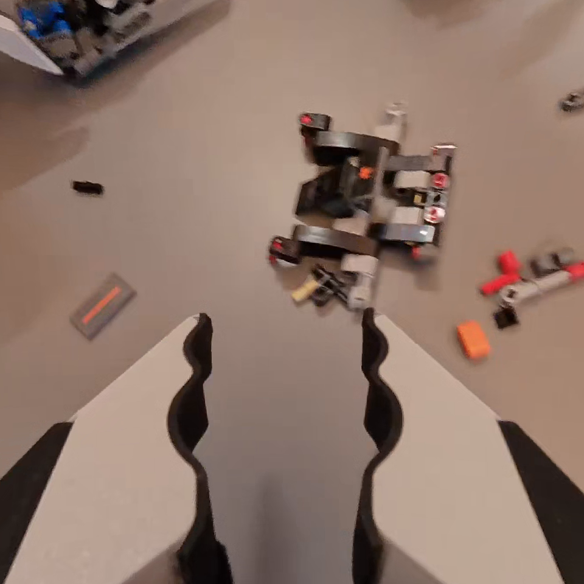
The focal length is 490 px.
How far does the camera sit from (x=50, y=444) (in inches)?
3.24

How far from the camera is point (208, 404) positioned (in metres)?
0.216

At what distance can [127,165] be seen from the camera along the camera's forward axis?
272 mm

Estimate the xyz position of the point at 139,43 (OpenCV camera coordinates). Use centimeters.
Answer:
(-8.7, -13.6, 30.1)

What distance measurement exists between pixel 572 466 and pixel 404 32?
0.223m

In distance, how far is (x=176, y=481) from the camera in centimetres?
7.5

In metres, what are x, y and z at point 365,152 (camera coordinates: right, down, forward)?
(0.033, -0.060, 0.235)

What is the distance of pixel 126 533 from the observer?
0.216 ft

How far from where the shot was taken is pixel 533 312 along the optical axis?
0.210 m

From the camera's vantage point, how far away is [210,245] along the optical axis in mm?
246

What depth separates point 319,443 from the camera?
7.96 inches

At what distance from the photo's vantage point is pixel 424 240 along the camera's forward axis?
0.213 meters

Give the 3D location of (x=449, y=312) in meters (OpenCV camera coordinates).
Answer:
(0.068, 0.011, 0.215)

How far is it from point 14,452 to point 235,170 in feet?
0.571
